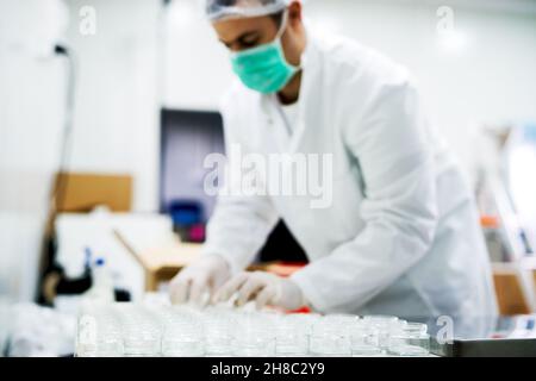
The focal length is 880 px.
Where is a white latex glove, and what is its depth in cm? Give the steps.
Position in the image: (262, 291)
Endpoints: (222, 287), (303, 294)
Span in the image = √((303 - 222)² + (294 - 287)²) = 81 px
Actual span ≈ 18.8 cm
Distance = focal length · actual span / span in the image = 880 · 18.8 / 81 = 204.2 cm
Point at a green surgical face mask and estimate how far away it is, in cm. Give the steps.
Position in the image: (265, 66)
Endpoints: (242, 81), (282, 51)
Span in the image = √((282 - 242)² + (81 - 51)²) = 50 px
Actual span ≈ 12.2 cm
Distance = focal length · actual span / span in the image = 880 · 12.2 / 50 = 214.7 cm
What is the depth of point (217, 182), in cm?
227.9
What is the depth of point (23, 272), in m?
2.541
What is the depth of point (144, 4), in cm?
260.9
